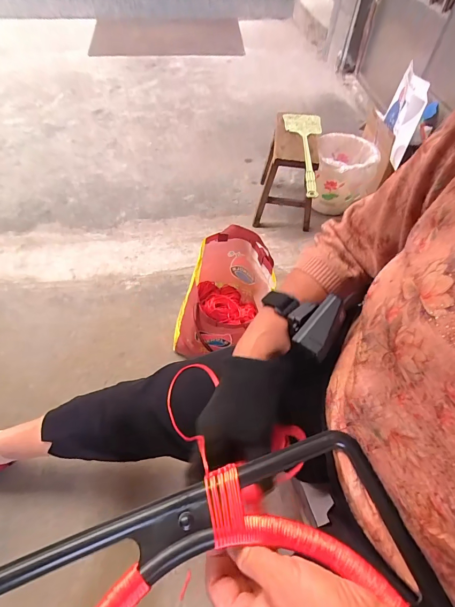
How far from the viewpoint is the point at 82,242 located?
1.211 meters

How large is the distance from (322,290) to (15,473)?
807 mm

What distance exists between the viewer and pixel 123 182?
138.1cm

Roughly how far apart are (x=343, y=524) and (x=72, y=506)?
60.7cm

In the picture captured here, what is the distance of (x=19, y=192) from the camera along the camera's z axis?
1.340 m

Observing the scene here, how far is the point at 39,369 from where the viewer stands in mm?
824

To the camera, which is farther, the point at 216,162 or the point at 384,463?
the point at 216,162

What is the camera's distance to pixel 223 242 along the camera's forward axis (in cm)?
77.6

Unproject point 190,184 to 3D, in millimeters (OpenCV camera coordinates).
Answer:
(-155, -493, 1348)

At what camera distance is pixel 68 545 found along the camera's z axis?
0.764ft

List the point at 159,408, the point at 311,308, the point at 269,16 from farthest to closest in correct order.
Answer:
the point at 269,16, the point at 159,408, the point at 311,308

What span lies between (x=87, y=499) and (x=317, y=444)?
616mm

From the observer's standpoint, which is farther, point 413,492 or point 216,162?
point 216,162

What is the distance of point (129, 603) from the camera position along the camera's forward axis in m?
0.218

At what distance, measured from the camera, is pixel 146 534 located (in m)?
0.240

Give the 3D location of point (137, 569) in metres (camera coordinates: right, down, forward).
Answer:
(-0.063, 0.187, 0.228)

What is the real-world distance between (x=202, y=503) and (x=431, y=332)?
0.692 feet

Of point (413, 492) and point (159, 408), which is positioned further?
point (159, 408)

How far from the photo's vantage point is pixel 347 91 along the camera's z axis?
1664mm

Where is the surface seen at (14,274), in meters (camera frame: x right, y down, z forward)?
(-0.713, -0.098, 1.087)

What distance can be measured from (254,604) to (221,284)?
0.703m

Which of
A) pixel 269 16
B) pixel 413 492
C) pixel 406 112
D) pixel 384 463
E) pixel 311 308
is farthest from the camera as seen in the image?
pixel 269 16

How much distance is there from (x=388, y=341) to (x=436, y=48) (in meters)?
1.435
